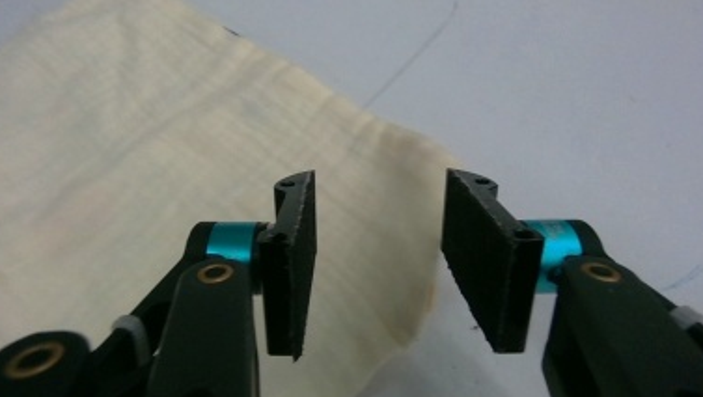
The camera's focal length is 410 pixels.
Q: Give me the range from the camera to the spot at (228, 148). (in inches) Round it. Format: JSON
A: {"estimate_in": 7}
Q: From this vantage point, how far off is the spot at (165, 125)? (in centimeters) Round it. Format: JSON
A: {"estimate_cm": 19}
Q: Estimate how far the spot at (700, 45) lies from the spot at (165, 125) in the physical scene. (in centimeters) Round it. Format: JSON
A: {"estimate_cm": 23}
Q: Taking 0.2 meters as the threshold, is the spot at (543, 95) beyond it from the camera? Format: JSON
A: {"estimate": false}
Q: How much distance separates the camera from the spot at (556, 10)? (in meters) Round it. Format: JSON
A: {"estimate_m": 0.19}
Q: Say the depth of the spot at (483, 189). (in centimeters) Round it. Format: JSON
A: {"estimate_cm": 9}
